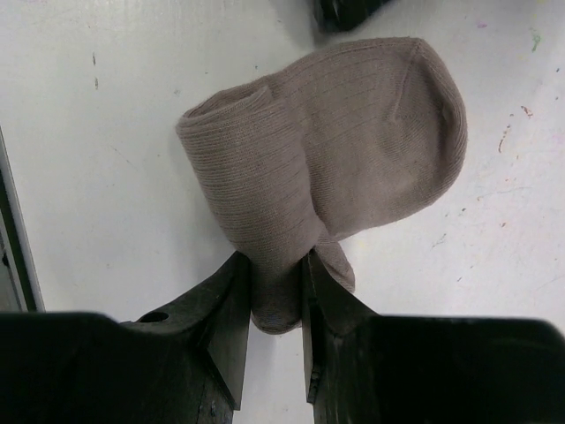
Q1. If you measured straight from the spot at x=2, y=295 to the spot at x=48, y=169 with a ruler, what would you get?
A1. 6.3 cm

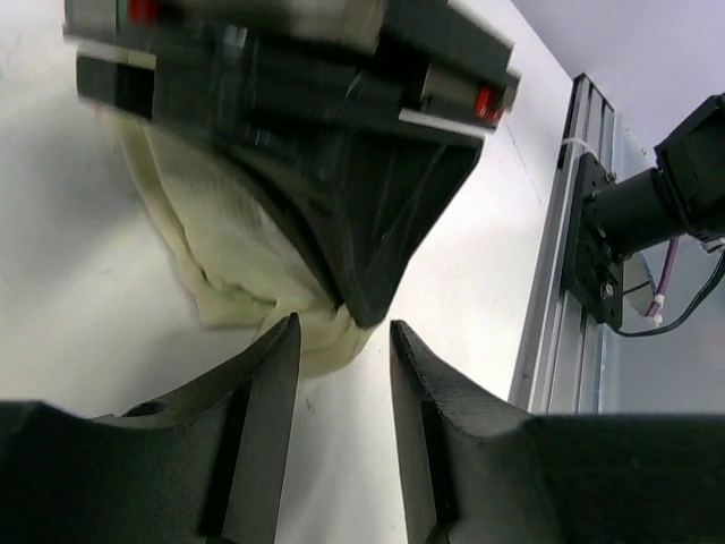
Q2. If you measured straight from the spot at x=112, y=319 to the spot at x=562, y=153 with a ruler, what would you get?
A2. 44.8 cm

